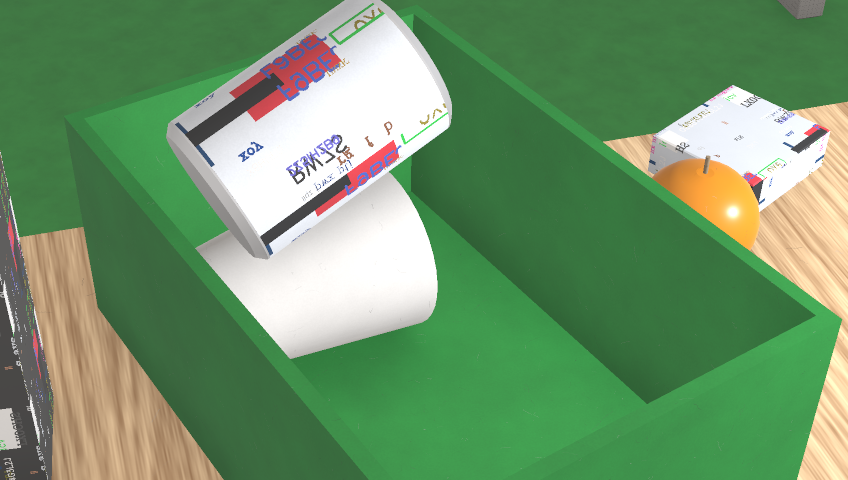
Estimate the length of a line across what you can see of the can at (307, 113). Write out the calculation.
Actual size ≈ 7.2 cm
Edge pixels: (265, 55), (362, 189)
Apparent size = √((362 - 265)² + (189 - 55)²) = 165 px
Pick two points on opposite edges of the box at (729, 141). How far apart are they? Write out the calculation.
Actual size ≈ 8.7 cm
Edge pixels: (674, 122), (811, 171)
Apparent size = √((811 - 674)² + (171 - 122)²) = 145 px
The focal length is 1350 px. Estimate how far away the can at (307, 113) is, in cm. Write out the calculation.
Distance from the camera = focal length × actual size / apparent size = 1350 × 7.2 / 165 = 58.9 cm
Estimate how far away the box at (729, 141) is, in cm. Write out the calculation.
Distance from the camera = focal length × actual size / apparent size = 1350 × 8.7 / 145 = 81.0 cm
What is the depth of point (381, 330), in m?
0.660
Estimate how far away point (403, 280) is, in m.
0.641
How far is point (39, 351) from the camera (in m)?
0.622
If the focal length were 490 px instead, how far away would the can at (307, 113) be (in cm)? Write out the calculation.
Distance from the camera = focal length × actual size / apparent size = 490 × 7.2 / 165 = 21.4 cm
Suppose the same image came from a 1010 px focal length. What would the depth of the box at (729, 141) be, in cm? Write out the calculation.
Distance from the camera = focal length × actual size / apparent size = 1010 × 8.7 / 145 = 60.6 cm
